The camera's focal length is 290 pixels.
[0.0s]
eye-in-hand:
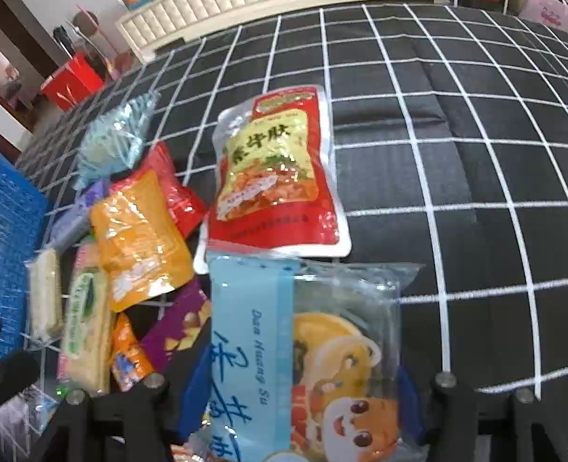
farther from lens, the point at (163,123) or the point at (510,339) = the point at (163,123)
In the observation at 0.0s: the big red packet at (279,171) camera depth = 15.2 centimetres
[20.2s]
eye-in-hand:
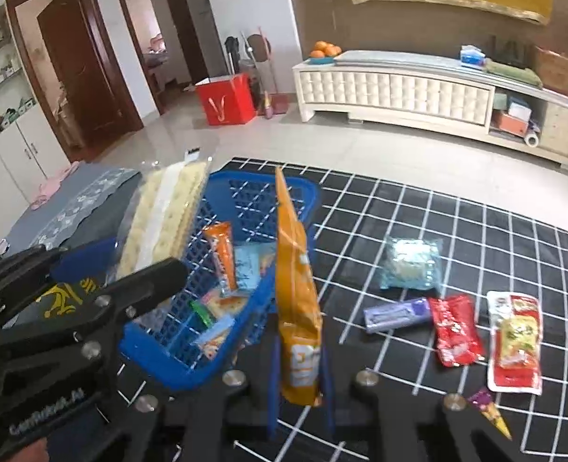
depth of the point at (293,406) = 27.0 centimetres
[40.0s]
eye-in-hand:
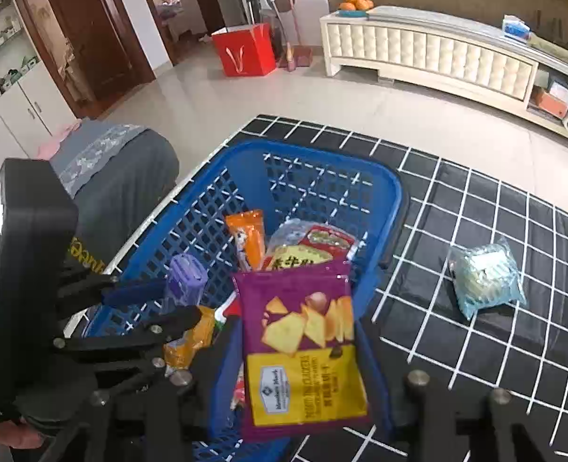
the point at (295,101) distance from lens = 143.2 centimetres
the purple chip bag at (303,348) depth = 11.1 centimetres
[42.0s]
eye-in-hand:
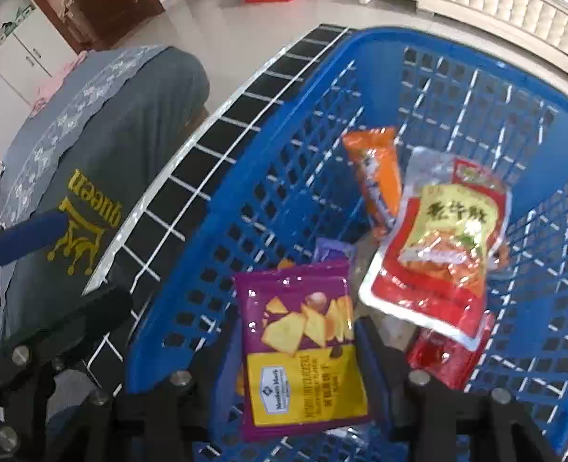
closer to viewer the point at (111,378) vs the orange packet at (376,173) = the orange packet at (376,173)
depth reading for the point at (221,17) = 146.0 centimetres
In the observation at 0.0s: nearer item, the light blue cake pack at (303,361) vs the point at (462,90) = the light blue cake pack at (303,361)
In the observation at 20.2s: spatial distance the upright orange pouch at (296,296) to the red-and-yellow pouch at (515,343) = 31.0 centimetres
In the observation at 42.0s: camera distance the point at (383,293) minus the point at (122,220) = -40.1 centimetres
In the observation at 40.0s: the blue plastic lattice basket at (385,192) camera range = 21.8 centimetres
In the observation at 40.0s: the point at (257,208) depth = 32.2 centimetres
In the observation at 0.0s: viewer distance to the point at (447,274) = 12.1 centimetres
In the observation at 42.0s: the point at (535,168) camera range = 14.5 centimetres
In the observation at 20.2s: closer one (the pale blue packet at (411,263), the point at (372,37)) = the pale blue packet at (411,263)
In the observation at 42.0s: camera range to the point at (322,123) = 15.4 centimetres
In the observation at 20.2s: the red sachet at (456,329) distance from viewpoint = 28.0 centimetres
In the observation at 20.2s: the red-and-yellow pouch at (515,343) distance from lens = 23.4 centimetres
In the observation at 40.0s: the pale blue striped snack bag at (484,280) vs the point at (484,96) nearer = the pale blue striped snack bag at (484,280)
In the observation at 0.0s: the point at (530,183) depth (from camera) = 12.4 centimetres
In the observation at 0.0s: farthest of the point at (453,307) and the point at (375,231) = the point at (375,231)
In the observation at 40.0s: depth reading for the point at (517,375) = 19.2 centimetres
